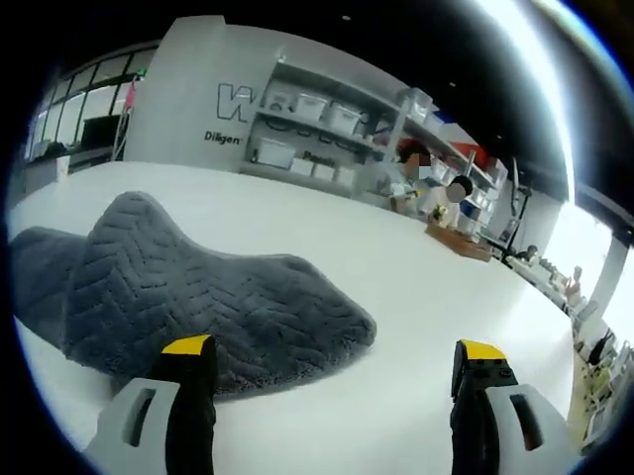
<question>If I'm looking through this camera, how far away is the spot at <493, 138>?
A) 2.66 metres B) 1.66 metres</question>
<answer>A)</answer>
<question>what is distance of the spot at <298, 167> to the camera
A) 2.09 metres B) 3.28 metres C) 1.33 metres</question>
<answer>A)</answer>
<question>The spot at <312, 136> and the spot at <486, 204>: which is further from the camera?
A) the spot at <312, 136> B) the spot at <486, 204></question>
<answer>B)</answer>
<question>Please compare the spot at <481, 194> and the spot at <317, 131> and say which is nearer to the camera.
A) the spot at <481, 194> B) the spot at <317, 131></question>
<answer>B)</answer>
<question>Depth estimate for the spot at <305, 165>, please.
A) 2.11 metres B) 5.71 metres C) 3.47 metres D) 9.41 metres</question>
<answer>A)</answer>
